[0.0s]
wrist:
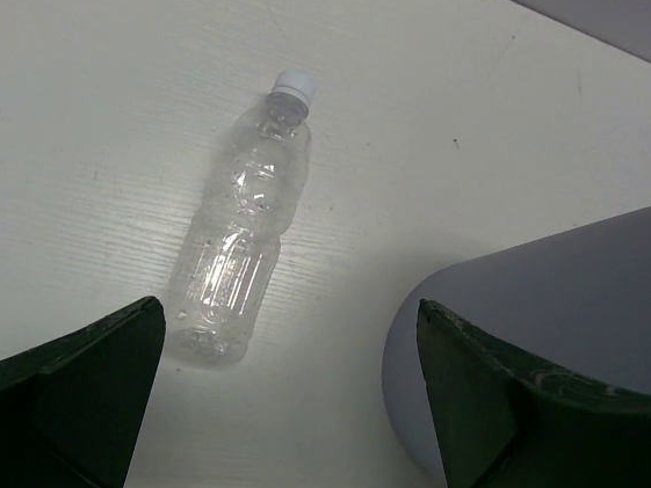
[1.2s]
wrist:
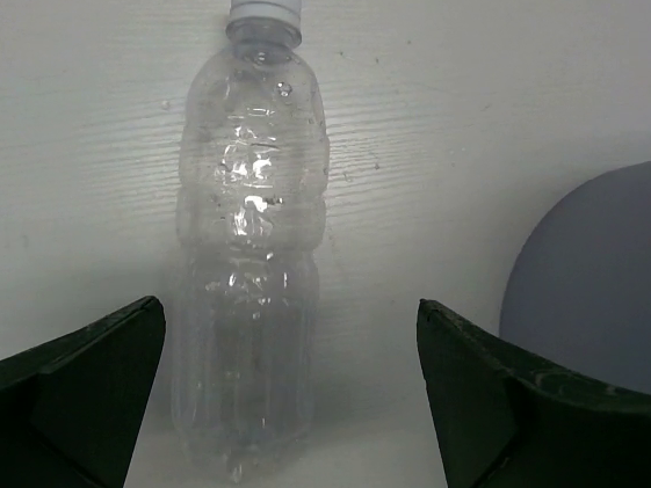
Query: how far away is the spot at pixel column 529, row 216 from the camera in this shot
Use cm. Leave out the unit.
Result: 26.2
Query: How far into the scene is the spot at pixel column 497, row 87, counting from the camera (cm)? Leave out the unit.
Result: 25.4
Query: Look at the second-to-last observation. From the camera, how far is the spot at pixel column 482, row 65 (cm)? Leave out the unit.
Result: 44.6
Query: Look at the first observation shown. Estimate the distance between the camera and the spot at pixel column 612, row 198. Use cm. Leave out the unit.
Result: 48.1
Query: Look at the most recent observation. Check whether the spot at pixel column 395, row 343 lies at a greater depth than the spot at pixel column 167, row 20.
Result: yes
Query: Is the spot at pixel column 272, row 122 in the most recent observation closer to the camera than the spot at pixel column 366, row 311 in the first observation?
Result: yes
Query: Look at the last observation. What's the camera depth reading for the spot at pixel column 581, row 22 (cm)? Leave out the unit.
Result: 26.3
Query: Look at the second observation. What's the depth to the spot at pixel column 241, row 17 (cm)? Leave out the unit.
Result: 18.6
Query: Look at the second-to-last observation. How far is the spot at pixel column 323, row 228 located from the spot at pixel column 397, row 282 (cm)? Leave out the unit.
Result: 7.7
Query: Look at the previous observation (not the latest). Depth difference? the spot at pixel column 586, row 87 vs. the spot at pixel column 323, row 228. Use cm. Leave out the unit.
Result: 12.5
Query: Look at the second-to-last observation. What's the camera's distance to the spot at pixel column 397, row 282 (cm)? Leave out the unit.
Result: 38.1
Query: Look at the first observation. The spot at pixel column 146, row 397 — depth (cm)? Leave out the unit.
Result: 13.3
